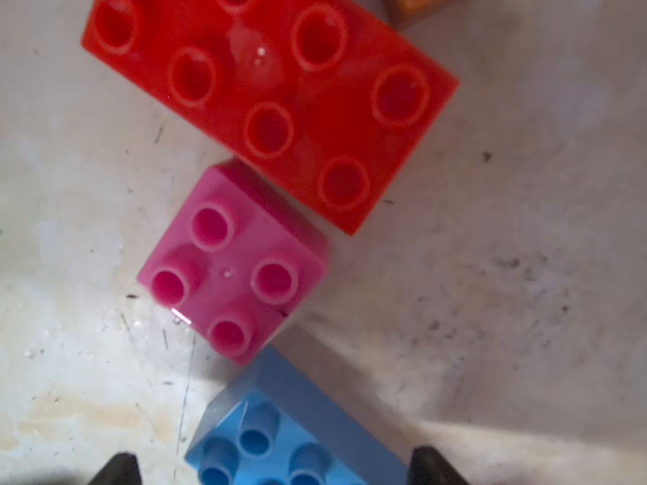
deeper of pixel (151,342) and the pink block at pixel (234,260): pixel (151,342)
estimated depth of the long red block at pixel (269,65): 7 centimeters
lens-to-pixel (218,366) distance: 11 centimeters
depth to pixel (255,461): 9 centimeters
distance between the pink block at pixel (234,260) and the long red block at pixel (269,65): 4 centimeters
